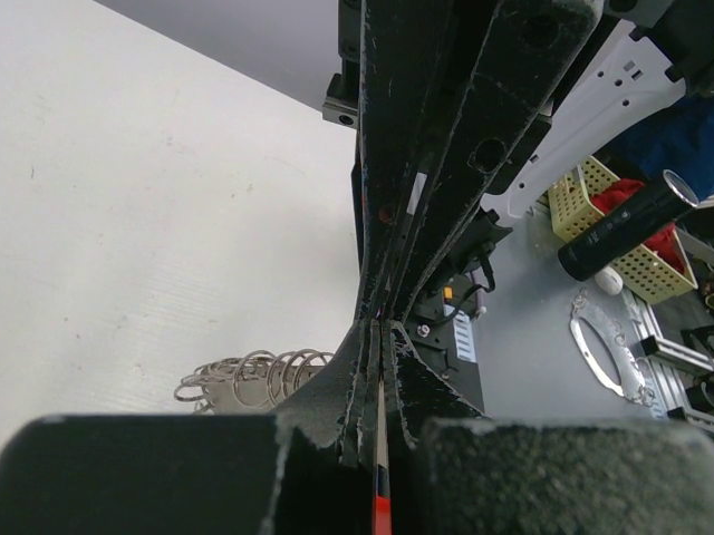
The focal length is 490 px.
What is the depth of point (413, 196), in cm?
14.5
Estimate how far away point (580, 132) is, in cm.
44.8
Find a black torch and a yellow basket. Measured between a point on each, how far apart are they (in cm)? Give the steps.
Black torch: pixel (661, 203), depth ≈ 70.1 cm
Yellow basket: pixel (657, 283), depth ≈ 88.9 cm
Gap across the image ≈ 15.8 cm
Depth gap = 88.9 - 70.1 = 18.8 cm
Distance = sqrt(gap across the image^2 + depth gap^2) = sqrt(15.8^2 + 18.8^2) = 24.6 cm
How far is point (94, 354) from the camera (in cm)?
36.2
